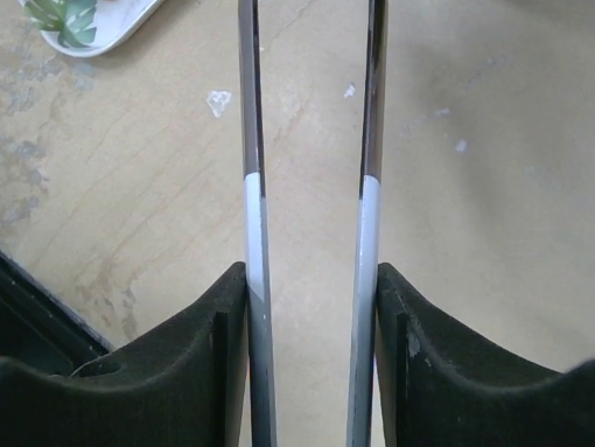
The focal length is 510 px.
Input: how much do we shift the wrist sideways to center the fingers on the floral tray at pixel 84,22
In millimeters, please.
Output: 159 millimeters to the left
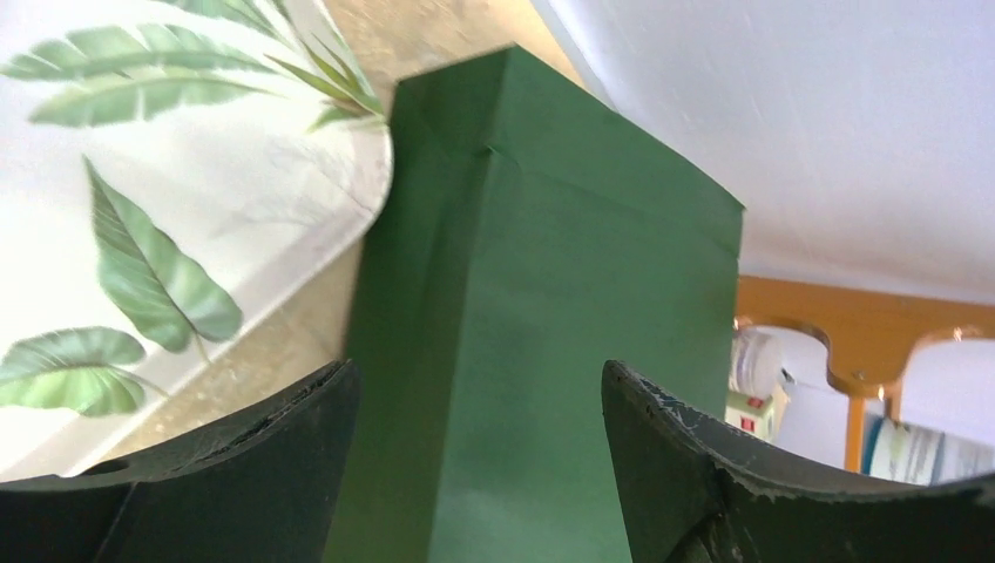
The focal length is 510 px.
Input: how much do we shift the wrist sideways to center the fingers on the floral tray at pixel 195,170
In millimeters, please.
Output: 109 millimeters to the left
